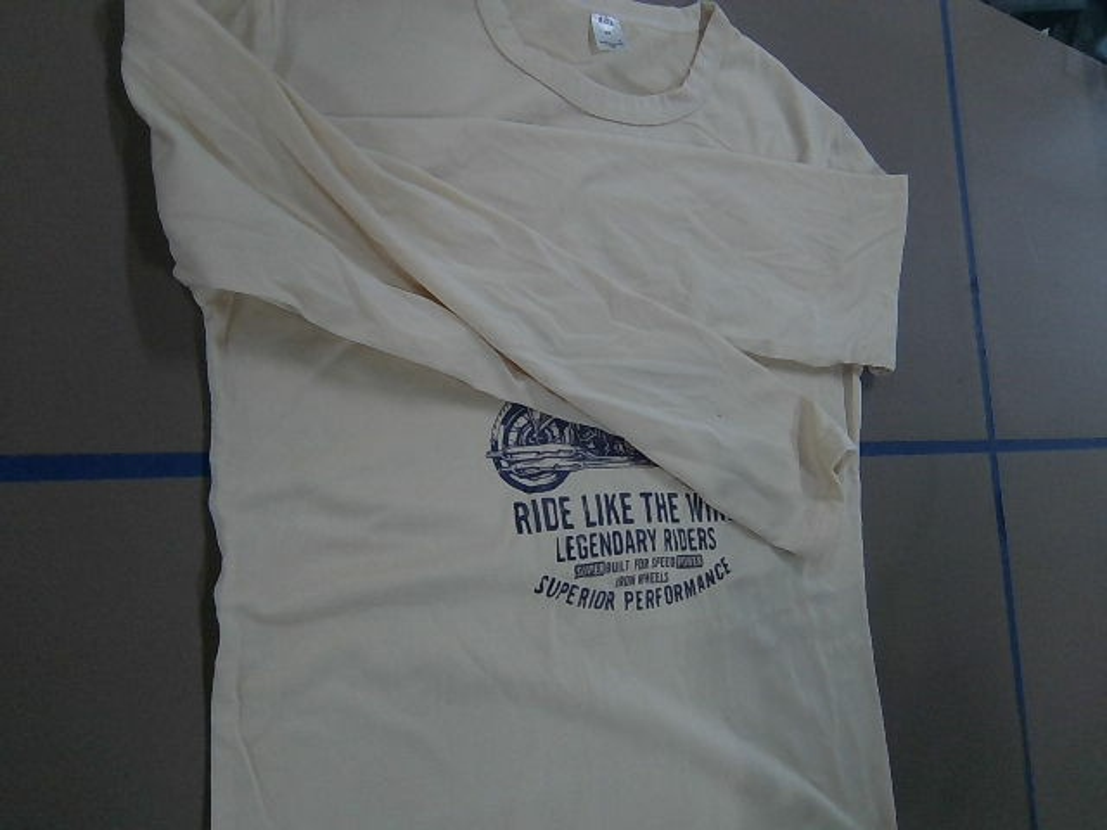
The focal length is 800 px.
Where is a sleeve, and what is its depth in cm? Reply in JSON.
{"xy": [294, 217], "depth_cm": 36.4}
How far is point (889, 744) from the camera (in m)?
0.533
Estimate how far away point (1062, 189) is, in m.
0.763
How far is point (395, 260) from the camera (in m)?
0.384
